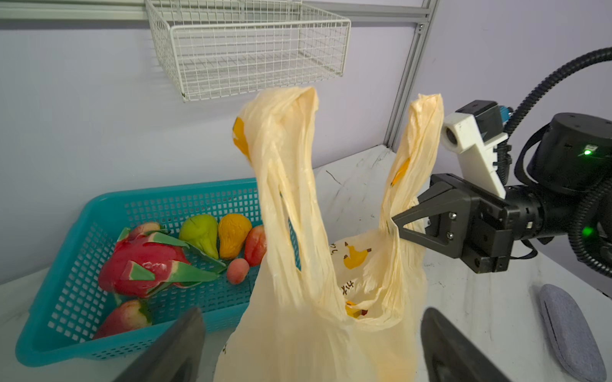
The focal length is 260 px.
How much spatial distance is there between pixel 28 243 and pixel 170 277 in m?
0.273

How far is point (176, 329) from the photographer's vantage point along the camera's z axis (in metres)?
0.084

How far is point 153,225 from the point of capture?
49.0cm

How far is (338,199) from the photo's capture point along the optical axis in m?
0.683

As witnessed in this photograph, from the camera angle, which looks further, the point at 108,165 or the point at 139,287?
the point at 108,165

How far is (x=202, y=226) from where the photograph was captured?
49.3 cm

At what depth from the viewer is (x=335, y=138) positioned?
778mm

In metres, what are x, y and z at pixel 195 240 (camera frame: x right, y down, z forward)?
(-0.201, 0.084, 0.487)

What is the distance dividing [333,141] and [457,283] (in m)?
0.467

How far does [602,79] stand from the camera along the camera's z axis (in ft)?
1.575

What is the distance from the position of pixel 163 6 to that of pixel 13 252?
46.2 cm

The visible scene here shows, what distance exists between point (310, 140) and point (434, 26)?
2.623 ft

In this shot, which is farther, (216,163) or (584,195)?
(216,163)

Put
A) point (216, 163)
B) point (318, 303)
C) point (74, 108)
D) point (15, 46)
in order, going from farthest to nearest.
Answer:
point (216, 163)
point (74, 108)
point (15, 46)
point (318, 303)

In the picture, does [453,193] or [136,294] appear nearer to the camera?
[453,193]

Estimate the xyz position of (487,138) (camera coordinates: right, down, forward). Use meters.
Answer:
(0.173, -0.047, 0.236)

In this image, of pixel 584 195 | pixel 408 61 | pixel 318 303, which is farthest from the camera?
pixel 408 61

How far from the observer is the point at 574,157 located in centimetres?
22.7

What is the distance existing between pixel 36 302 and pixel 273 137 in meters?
0.407

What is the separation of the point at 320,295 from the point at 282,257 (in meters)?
0.029

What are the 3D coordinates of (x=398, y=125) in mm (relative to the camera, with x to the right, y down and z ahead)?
(330, -219, 895)

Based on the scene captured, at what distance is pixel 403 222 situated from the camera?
0.258 m

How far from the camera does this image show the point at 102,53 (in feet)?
1.256
